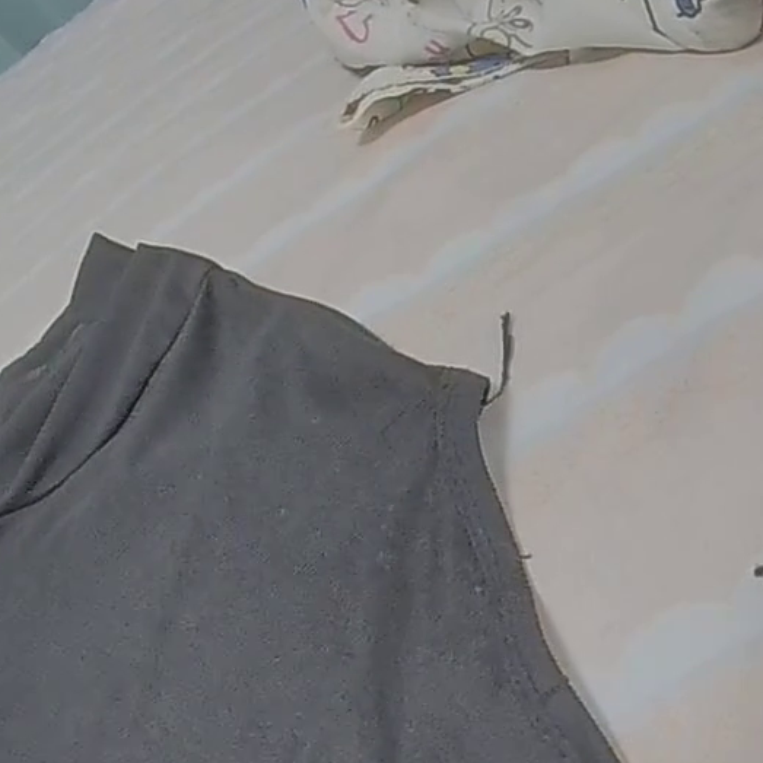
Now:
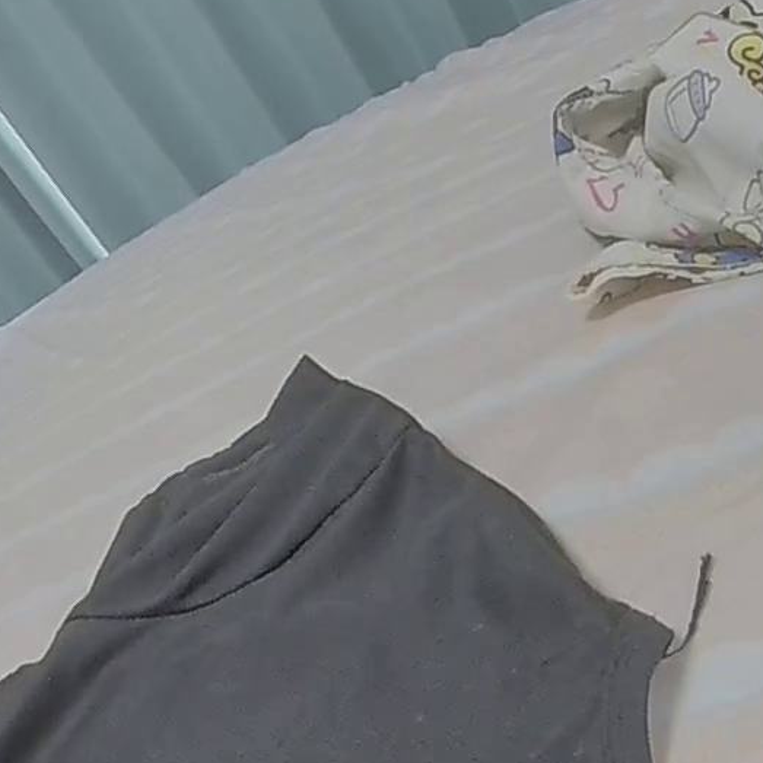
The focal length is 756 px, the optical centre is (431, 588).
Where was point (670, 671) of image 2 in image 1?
[493, 414]
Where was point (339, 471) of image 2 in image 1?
[153, 328]
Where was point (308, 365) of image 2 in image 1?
[100, 242]
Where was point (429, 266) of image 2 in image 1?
[197, 133]
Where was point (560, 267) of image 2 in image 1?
[324, 104]
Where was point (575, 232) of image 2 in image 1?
[332, 71]
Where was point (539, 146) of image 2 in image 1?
out of view
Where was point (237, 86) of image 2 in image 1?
out of view
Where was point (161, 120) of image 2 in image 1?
out of view
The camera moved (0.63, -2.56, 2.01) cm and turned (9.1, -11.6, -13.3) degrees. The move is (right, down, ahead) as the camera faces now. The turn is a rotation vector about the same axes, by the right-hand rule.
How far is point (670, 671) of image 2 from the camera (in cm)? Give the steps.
Match in image 1: (493, 414)
Lens distortion: small
Corrected for the turn = (493, 414) rotated by (-9.1, 11.6, 13.3) degrees = (674, 569)
Parallax in y = 569 - 671 = -102 px
Pixels from centre = 569 - 588 = -19 px
Depth = (focal length * move down - pixels from centre * move ahead) / parallax = (756 * (-2.56) - (-19) * 2.01) / (-102) = (-1935.36 - (-38.19)) / (-102) = -1897.17 / (-102) = 18.6 cm
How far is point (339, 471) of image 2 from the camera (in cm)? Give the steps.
Match in image 1: (153, 328)
Lens distortion: too large to triangulate
Depth by eye: about 27.1 cm
